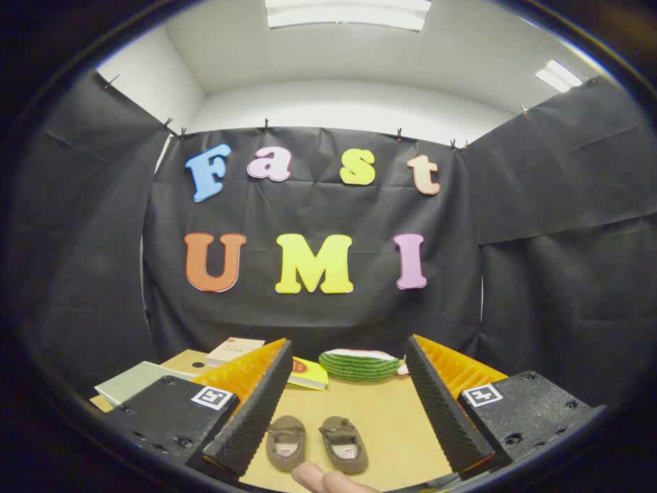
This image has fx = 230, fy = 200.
- farther of the spot at (459, 345) and the table near (386, 421): the spot at (459, 345)
- the spot at (462, 198) depth estimate: 116.8 cm
- the spot at (426, 194) camera distance: 119.3 cm
